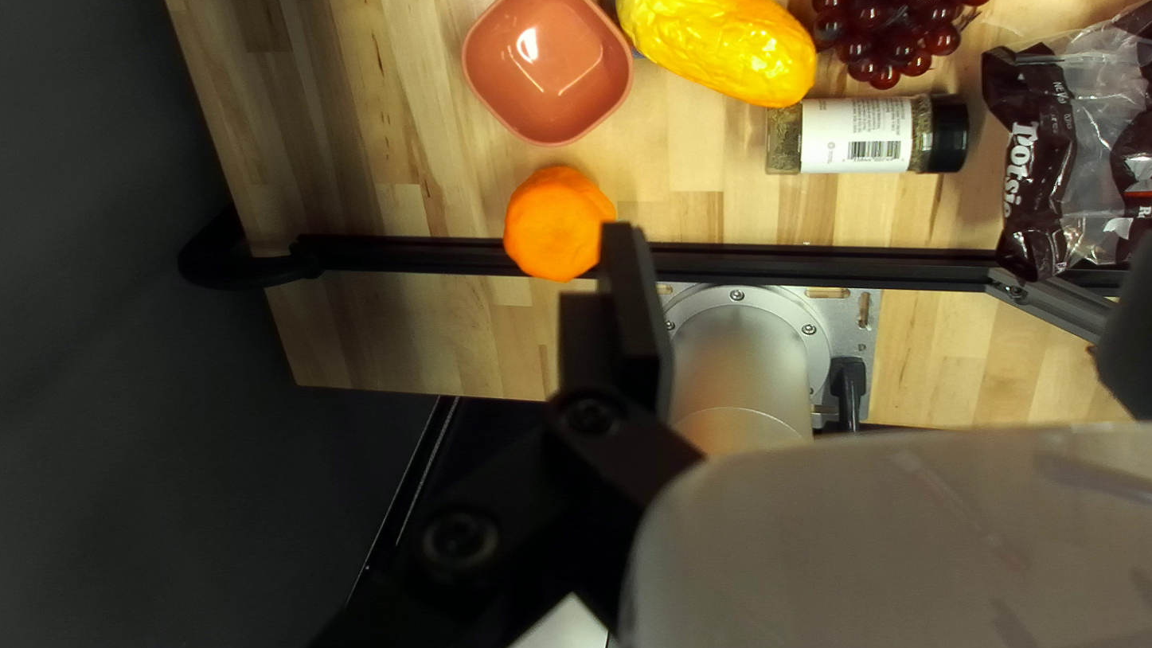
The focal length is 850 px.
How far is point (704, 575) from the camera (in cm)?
6.7
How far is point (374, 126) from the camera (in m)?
0.59
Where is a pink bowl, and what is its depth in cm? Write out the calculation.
Location: (547, 62)
Endpoints: (493, 1), (602, 121)
Size in the image = √((602 - 493)² + (121 - 1)²) = 162 px
True size ≈ 9.6 cm
Depth = focal length · true size / size in the image = 850 · 9.6 / 162 = 50.4 cm
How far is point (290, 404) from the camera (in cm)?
78.2
